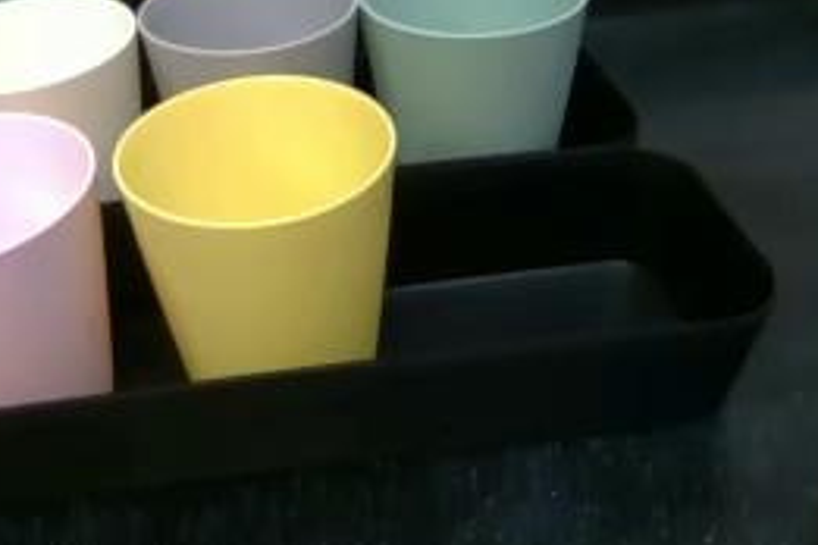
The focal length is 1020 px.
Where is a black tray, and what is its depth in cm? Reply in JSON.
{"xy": [575, 274], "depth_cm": 34.5}
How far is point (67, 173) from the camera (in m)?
0.278
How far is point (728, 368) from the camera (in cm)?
27.4
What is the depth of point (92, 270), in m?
0.268
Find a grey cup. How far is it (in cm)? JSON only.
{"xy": [255, 20], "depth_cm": 37.6}
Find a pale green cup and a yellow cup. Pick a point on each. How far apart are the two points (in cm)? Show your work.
Pale green cup: pixel (471, 7), depth ≈ 37.4 cm
Yellow cup: pixel (255, 158), depth ≈ 30.2 cm
Gap in the image plane ≈ 9.6 cm
Depth gap = 37.4 − 30.2 = 7.2 cm
Distance = √(gap in the image plane² + depth gap²) = √(9.6² + 7.2²) = 12.0 cm
